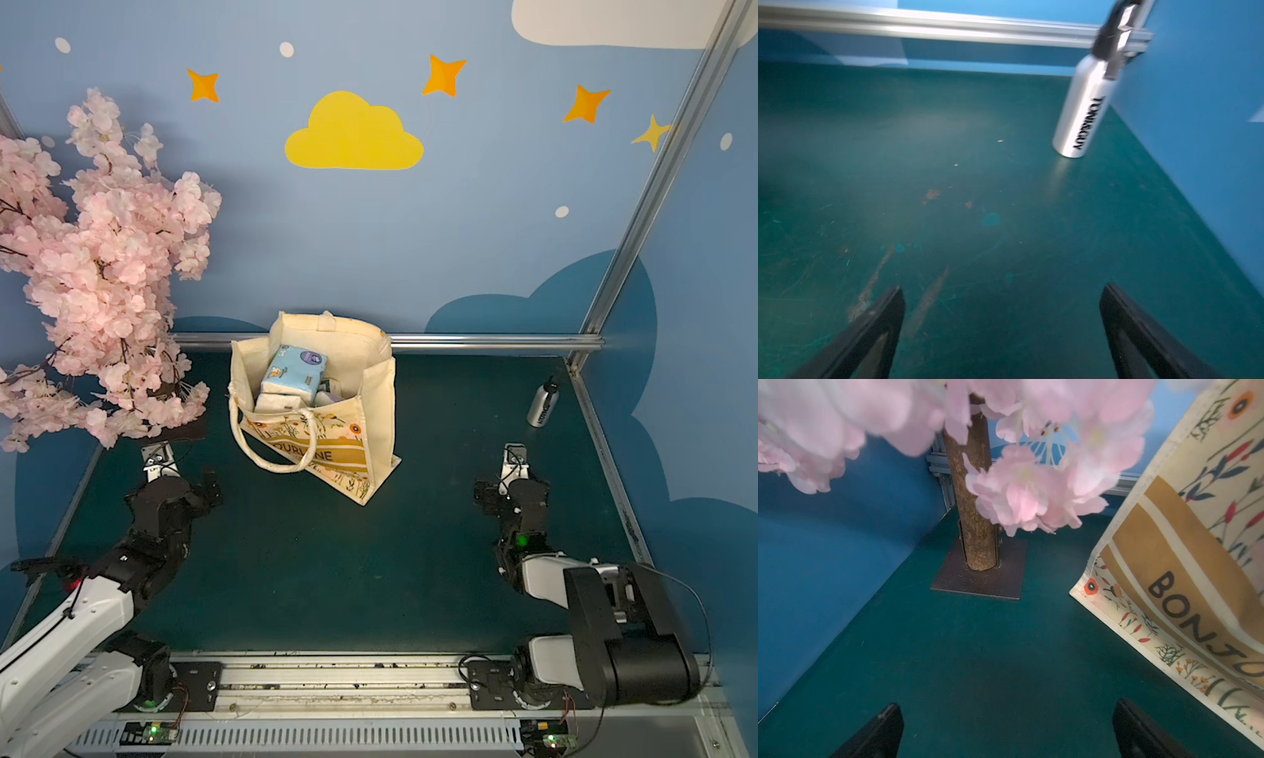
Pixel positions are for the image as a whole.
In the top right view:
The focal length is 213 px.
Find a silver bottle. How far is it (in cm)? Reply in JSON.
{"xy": [1081, 111], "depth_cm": 25.8}
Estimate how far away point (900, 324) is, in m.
0.097
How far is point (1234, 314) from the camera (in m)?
0.188
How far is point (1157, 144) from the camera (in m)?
0.325
